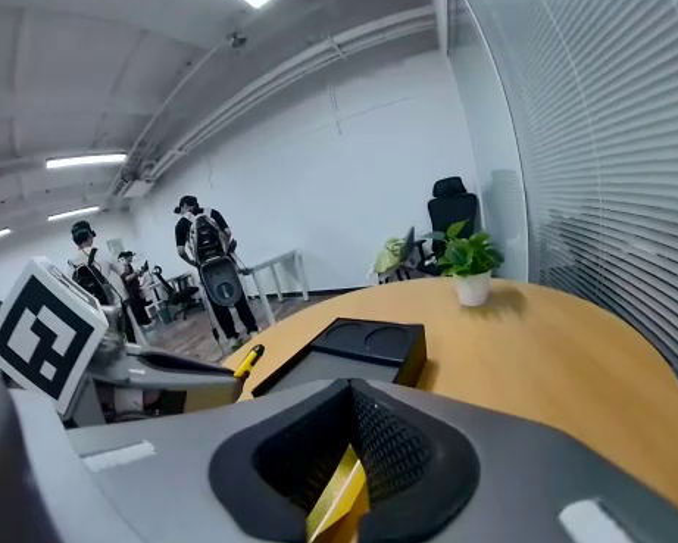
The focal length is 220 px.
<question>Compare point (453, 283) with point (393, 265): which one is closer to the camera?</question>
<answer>point (453, 283)</answer>
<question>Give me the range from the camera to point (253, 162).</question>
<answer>3.00 meters</answer>
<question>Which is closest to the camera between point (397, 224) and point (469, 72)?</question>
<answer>point (469, 72)</answer>
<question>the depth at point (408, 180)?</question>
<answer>2.28 meters</answer>
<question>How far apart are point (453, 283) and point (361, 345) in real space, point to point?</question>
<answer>0.50 meters</answer>
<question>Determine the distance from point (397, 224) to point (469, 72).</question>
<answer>1.66 meters</answer>
